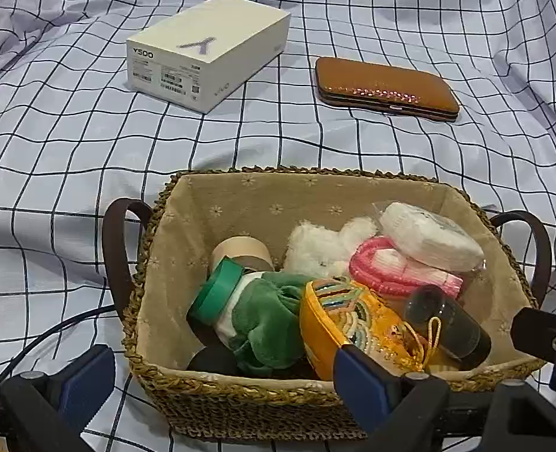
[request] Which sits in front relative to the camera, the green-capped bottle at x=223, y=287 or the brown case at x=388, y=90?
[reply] The green-capped bottle
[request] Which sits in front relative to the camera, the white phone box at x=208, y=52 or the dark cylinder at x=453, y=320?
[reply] The dark cylinder
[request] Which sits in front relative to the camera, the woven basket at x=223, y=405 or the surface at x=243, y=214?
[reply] The woven basket at x=223, y=405
